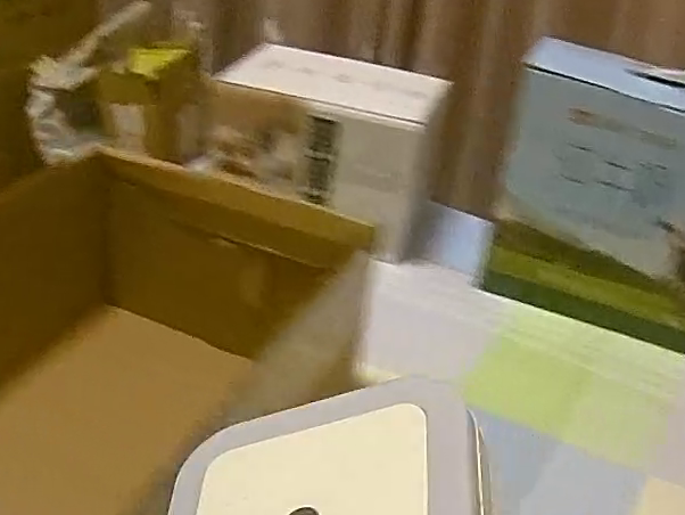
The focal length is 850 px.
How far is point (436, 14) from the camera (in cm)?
151.0
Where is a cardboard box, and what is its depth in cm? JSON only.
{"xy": [670, 206], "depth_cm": 61.5}
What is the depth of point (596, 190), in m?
0.634
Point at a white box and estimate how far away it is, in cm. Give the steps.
Position in the image: (329, 130)
Edges: (213, 124), (430, 172)
Apparent span = √((430 − 213)² + (172 − 124)²) = 222 px
True span ≈ 19.0 cm
Distance = focal length × true span ÷ apparent span = 850 × 19.0 ÷ 222 = 72.7 cm
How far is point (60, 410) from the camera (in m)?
0.536
